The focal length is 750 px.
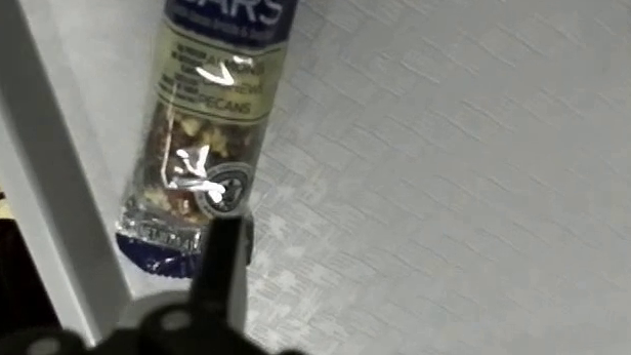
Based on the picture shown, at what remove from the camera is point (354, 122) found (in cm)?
23.6

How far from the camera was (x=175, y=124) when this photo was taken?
0.719ft

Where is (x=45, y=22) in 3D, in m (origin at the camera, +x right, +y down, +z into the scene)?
(-0.081, -0.047, 0.222)

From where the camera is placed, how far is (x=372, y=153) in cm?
24.1

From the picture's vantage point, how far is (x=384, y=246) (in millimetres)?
257

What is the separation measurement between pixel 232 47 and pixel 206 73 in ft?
0.035

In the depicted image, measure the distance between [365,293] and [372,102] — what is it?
0.073 m

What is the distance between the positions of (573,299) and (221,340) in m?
0.192

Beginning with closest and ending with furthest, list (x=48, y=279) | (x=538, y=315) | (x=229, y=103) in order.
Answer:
(x=229, y=103) → (x=48, y=279) → (x=538, y=315)

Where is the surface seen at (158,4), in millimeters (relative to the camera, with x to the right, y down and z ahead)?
(-47, -51, 219)

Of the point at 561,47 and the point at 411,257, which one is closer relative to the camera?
the point at 561,47

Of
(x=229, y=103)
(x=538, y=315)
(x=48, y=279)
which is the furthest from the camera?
(x=538, y=315)

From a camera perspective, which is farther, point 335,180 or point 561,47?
point 335,180

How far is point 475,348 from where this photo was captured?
0.277 metres

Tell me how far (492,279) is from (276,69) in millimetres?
109

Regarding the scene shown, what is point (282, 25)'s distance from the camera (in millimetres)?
209

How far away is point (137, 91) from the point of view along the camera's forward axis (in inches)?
9.14

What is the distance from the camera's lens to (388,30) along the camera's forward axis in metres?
0.222

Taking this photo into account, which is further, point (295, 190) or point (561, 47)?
point (295, 190)

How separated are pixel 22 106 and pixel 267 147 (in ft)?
0.249

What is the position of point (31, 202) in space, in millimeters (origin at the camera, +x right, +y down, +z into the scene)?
(-89, 8, 233)

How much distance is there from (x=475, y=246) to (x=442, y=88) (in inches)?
2.34

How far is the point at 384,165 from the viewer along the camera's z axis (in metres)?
0.243
